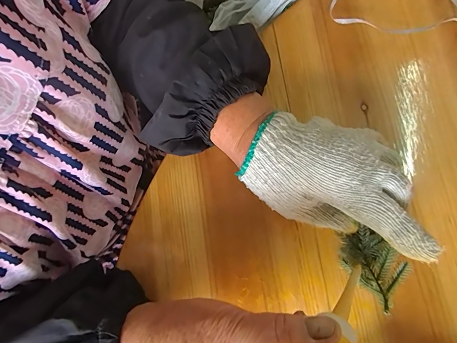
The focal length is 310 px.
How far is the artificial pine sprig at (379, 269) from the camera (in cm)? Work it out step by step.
Edge pixels: (337, 233), (392, 295)
Real size: about 7.3 cm
Size in the image = sqrt((392 - 337)^2 + (295 - 233)^2) = 83 px
Distance from the camera = focal length * real size / size in the image = 310 * 7.3 / 83 = 27.3 cm
